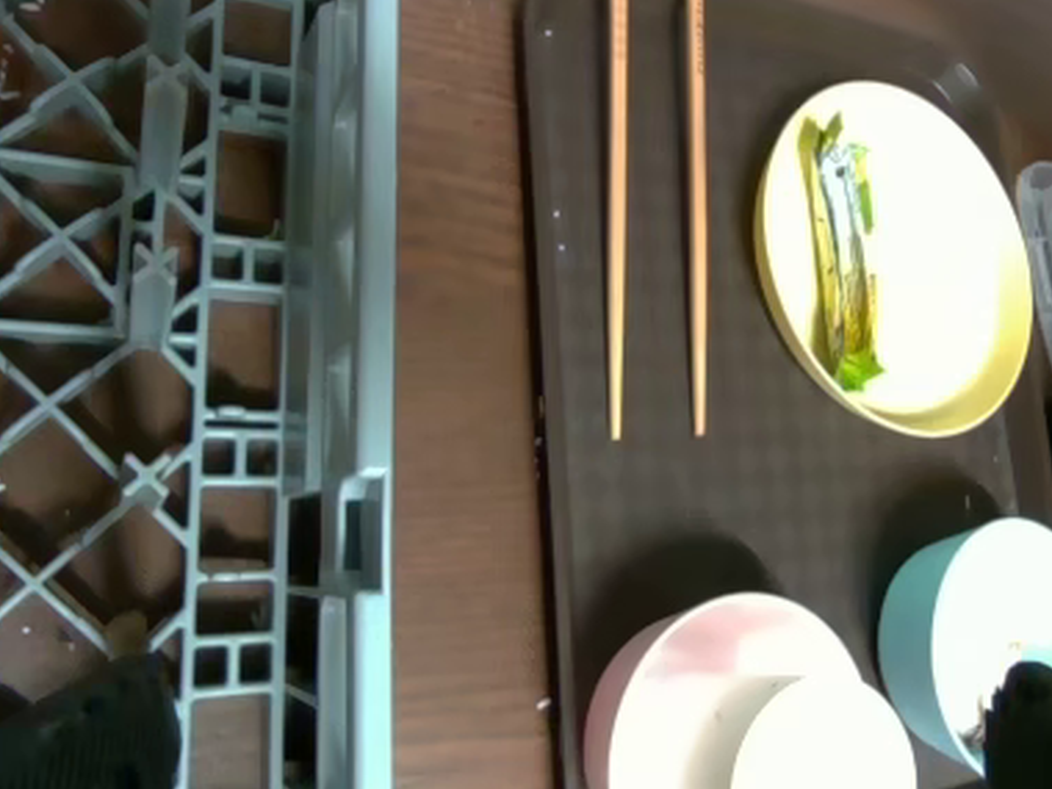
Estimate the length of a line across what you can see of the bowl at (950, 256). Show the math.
Real span: about 18.2 cm
Opposite edges: (856, 84), (927, 436)
Apparent span = sqrt((927 - 856)^2 + (436 - 84)^2) = 359 px
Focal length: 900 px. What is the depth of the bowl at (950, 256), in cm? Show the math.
Depth = focal length * real span / apparent span = 900 * 18.2 / 359 = 45.6 cm
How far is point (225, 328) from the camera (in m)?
0.311
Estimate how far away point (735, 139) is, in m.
0.438
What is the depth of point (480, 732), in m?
0.335
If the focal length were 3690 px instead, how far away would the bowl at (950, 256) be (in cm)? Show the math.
Depth = focal length * real span / apparent span = 3690 * 18.2 / 359 = 187.1 cm
